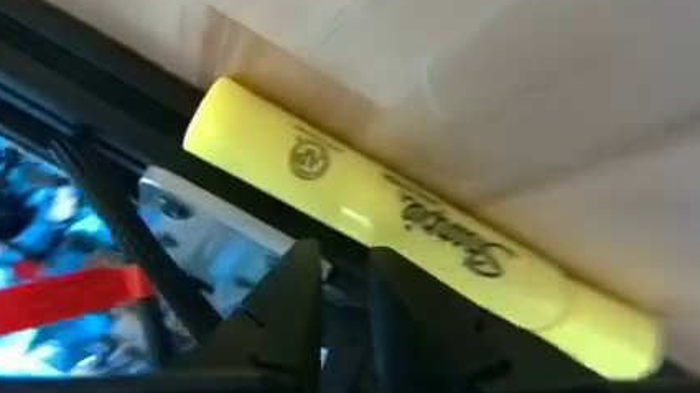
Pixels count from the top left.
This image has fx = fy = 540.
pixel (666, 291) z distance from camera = 12cm
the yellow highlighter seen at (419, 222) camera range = 12cm
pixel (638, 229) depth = 11cm
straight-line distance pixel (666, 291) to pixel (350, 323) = 7cm
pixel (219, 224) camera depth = 13cm
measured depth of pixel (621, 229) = 11cm
